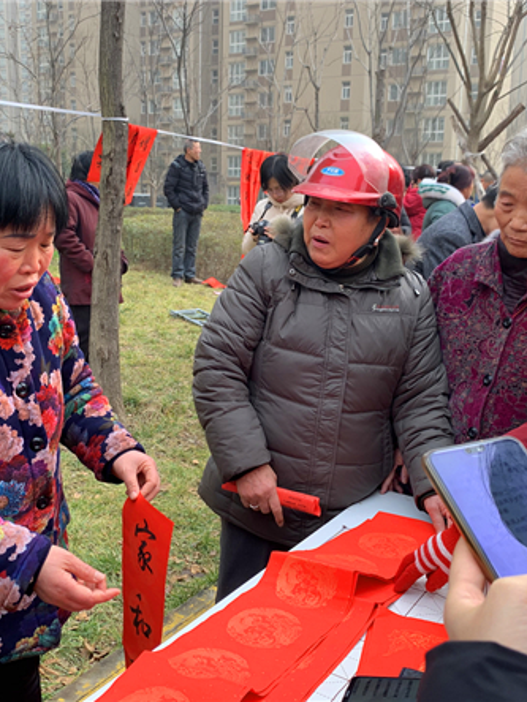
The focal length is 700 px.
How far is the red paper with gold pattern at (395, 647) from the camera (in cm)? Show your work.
Edges: (364, 640), (447, 640)
True size ≈ 17.1 cm
Size in the image = 447 − 364 = 83 px
Depth = focal length × true size ÷ size in the image = 700 × 17.1 ÷ 83 = 144.2 cm
